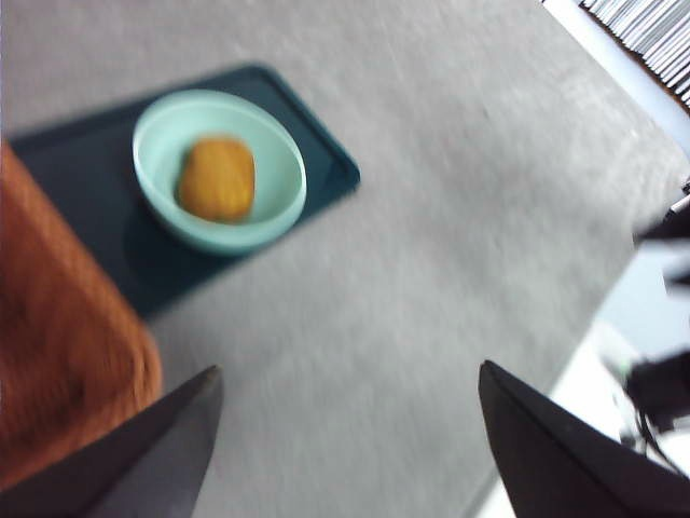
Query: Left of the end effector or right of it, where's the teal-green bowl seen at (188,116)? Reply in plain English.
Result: Horizontally, the teal-green bowl is offset from the gripper to the left.
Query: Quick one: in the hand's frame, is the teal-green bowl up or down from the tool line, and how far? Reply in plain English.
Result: The gripper-frame vertical offset from the gripper line to the teal-green bowl comes out to 4.2 centimeters up.
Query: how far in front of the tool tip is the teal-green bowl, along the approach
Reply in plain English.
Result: The approach-axis offset between the TCP and the teal-green bowl is 28.4 centimeters.
